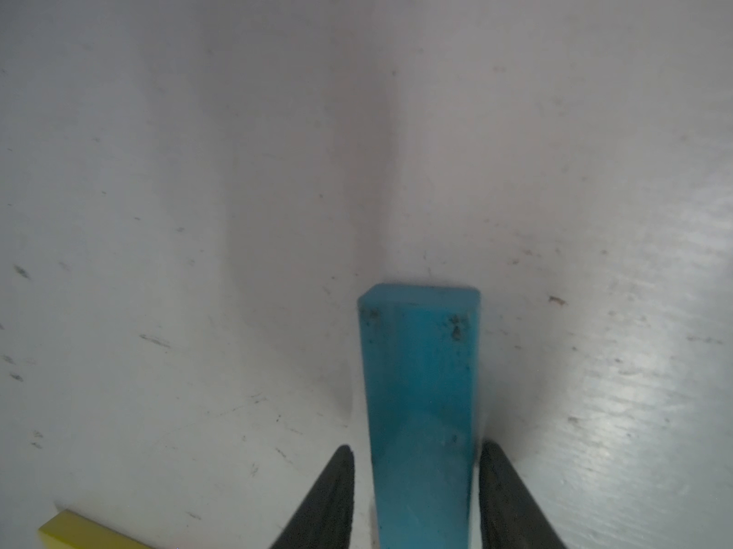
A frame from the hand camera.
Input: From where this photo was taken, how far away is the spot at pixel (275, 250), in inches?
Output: 3.6
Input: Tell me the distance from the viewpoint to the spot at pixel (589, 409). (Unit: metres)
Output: 0.071
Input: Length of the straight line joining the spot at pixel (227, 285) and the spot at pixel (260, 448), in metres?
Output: 0.059
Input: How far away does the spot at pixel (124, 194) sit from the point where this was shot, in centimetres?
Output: 10.7
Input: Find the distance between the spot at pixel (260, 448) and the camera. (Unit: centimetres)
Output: 11.7
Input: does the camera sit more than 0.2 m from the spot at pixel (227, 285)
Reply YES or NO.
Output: NO
